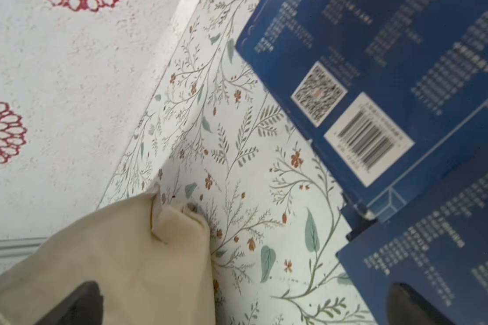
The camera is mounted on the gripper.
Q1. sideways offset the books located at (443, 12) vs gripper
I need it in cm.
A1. That's 8.4cm right.

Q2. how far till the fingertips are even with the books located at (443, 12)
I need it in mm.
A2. 72mm forward.

